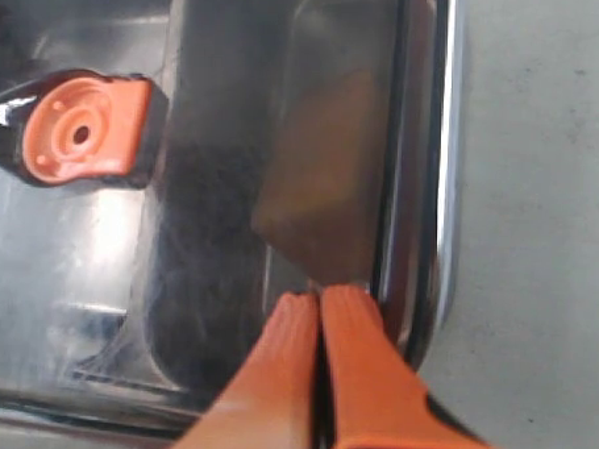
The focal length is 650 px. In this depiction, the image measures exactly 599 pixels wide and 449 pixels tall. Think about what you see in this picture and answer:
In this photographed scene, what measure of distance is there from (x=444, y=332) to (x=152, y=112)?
0.106m

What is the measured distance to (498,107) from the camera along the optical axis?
0.198m

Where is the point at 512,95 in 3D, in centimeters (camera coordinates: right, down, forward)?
(6.6, -4.0, 19.6)

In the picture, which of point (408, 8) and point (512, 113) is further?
point (512, 113)

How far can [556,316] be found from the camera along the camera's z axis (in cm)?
18.5

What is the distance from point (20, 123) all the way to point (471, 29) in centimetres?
14.0

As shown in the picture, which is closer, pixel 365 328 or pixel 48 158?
pixel 365 328

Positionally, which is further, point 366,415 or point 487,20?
point 487,20

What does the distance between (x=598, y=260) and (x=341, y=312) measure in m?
0.108

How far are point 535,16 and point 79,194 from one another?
147 mm

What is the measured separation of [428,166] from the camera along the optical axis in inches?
5.35

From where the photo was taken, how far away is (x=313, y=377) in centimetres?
9.3

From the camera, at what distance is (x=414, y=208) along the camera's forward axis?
0.135 m

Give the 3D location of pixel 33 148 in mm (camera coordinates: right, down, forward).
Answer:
(-71, -21, 176)

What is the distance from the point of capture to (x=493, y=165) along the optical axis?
0.197m

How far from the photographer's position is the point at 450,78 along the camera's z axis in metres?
0.139

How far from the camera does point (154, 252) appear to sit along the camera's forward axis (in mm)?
180

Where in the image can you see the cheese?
[320,181]
